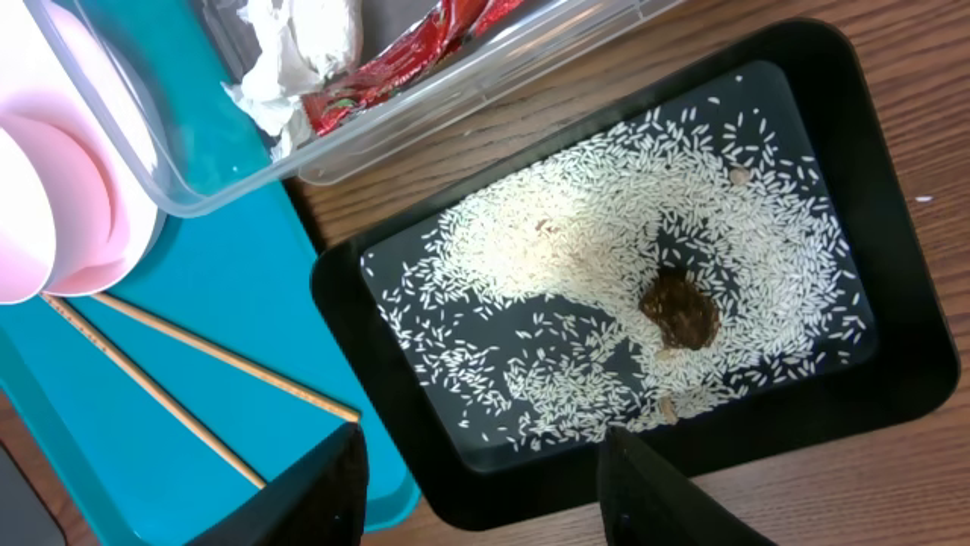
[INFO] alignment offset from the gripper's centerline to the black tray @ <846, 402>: 18.9 cm right; 9.6 cm down
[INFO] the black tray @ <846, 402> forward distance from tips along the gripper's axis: 13.1 cm
